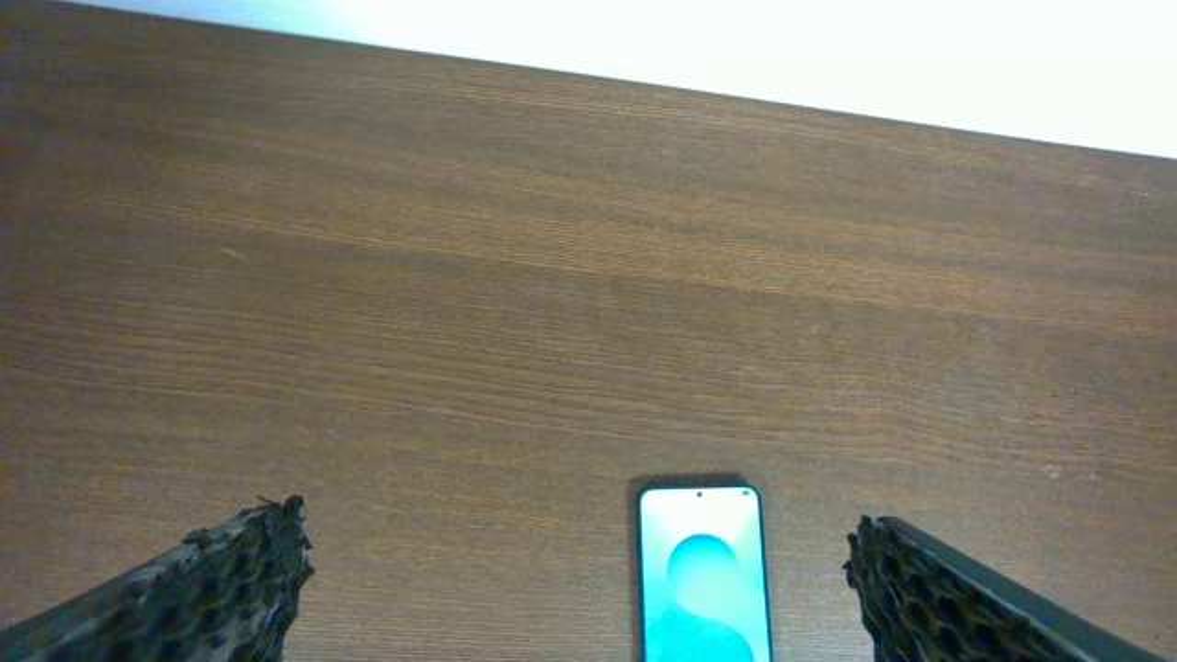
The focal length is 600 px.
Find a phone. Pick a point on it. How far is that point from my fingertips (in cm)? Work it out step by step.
Where the fingertips would meet: pixel (584, 543), depth ≈ 9.5 cm
Phone: pixel (701, 521), depth ≈ 35.4 cm
Forward = object depth − fingertip depth = 35.4 − 9.5 = 25.9 cm
Right of the fingertips ≈ 6.7 cm
Down from the fingertips ≈ 7.8 cm
Total distance = √(forward² + right² + down²) = √(25.9² + 6.7² + 7.8²) = 27.9 cm
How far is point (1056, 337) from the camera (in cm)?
41.8
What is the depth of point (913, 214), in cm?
43.1
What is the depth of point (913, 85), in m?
0.412
